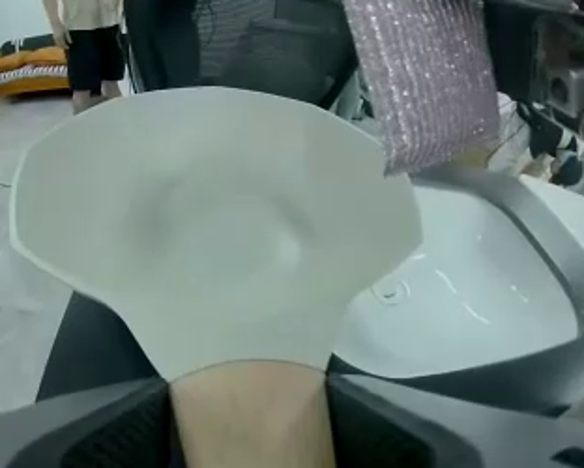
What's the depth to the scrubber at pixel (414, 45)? Approx. 4.9 inches.
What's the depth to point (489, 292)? Approx. 12.8 inches.
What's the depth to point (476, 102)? Approx. 5.6 inches.
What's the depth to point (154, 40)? Approx. 12.5 inches.
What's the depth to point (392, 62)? Approx. 5.0 inches.
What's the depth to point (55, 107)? Approx. 81.4 inches.
